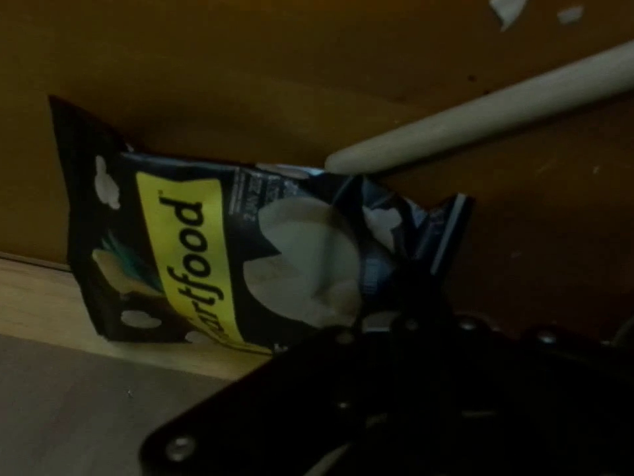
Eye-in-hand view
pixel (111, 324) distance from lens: 225 mm
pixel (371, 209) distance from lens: 160 mm
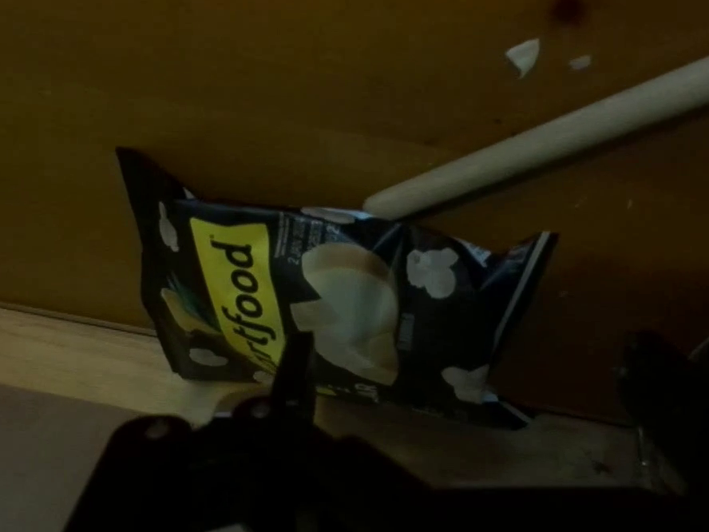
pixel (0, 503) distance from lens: 259 mm
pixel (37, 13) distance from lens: 186 mm
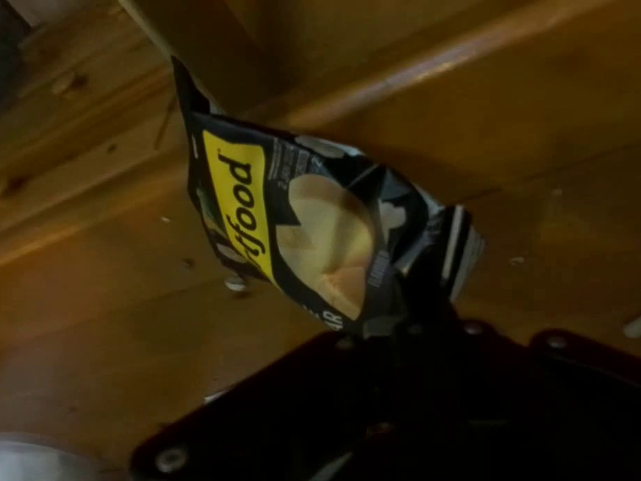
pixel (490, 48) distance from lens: 217 mm
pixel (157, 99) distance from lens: 528 mm
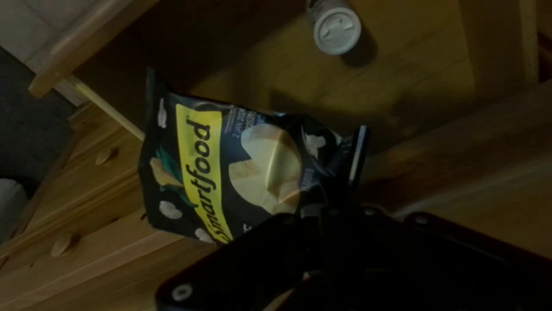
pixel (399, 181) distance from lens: 221 mm
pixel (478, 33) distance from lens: 342 mm
